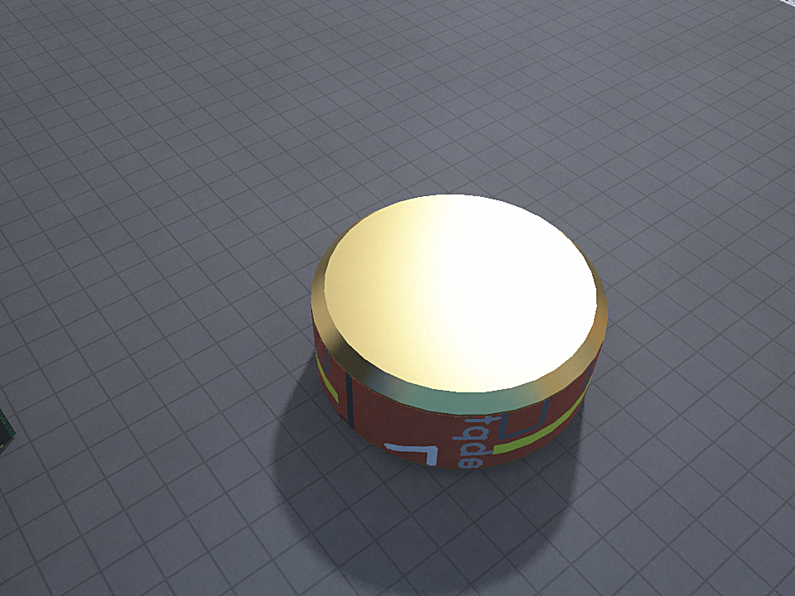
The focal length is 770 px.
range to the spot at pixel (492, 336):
0.207 m.
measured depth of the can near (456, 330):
0.208 m.
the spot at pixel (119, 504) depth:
0.210 m.
